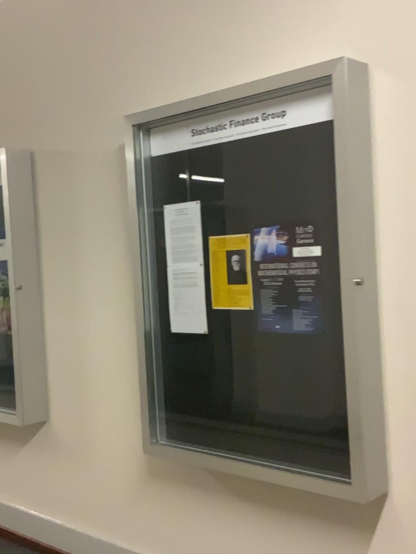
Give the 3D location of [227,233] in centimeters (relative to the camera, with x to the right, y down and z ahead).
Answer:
(8, -17, 279)

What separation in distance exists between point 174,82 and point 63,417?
1.84 m

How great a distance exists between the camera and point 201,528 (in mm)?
3061

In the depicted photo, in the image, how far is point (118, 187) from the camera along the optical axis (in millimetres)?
3298

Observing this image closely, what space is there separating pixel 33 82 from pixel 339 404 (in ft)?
7.76

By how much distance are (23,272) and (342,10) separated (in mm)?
2069

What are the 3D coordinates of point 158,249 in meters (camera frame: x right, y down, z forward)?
(-0.22, -0.12, 3.04)

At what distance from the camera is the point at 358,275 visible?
7.67 feet

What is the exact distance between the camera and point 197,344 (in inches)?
115

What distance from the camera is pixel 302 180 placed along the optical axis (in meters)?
2.54

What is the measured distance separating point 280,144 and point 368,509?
135 cm

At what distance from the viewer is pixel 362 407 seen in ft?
7.71

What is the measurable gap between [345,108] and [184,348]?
3.91 ft

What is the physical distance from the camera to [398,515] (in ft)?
8.00

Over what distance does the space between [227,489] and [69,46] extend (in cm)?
226

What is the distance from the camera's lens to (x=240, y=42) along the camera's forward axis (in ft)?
9.07

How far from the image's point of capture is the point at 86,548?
3590 mm

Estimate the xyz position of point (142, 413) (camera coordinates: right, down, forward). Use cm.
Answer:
(-30, 62, 319)
